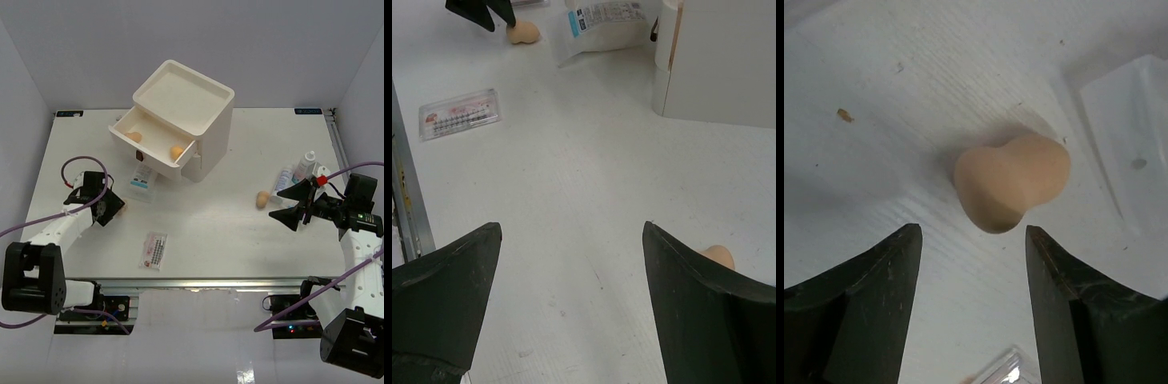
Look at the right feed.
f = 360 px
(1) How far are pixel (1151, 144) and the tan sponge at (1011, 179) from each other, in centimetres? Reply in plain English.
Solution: Pixel (1151, 144) and the tan sponge at (1011, 179) sit about 7.6 centimetres from each other.
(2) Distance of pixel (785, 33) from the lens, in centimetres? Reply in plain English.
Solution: In camera coordinates, pixel (785, 33) has a depth of 12.8 centimetres.
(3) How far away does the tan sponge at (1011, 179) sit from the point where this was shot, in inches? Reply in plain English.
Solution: The depth of the tan sponge at (1011, 179) is 5.6 inches.
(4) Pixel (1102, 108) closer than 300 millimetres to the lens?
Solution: Yes.
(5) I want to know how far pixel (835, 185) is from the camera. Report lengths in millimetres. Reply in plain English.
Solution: From the lens, pixel (835, 185) is about 155 millimetres away.
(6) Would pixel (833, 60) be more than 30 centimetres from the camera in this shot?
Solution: No.
